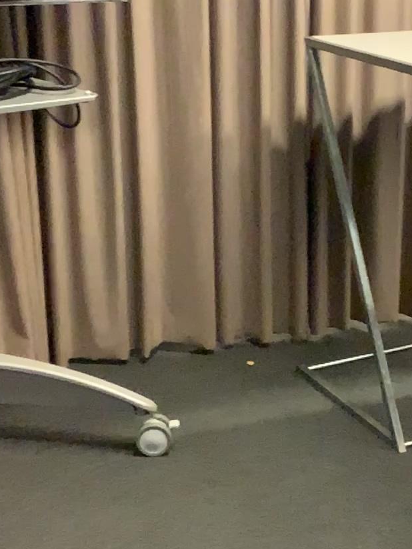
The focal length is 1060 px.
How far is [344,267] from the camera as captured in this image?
3.72 metres

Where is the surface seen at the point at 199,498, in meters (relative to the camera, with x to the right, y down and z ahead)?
(-0.01, 0.58, 2.81)

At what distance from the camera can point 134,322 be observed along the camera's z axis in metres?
3.56

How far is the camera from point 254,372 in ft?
11.4

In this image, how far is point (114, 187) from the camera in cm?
339

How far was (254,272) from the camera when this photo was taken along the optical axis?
3619 mm

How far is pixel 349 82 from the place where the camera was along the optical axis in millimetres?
3515

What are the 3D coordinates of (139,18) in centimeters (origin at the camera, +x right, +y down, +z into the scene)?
(-20, -78, 322)

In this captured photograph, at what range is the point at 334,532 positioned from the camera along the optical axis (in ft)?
8.63

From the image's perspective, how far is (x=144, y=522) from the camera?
2.70m

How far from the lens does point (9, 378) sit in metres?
3.08

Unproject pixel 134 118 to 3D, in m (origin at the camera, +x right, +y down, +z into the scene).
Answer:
(-0.22, -0.49, 3.32)
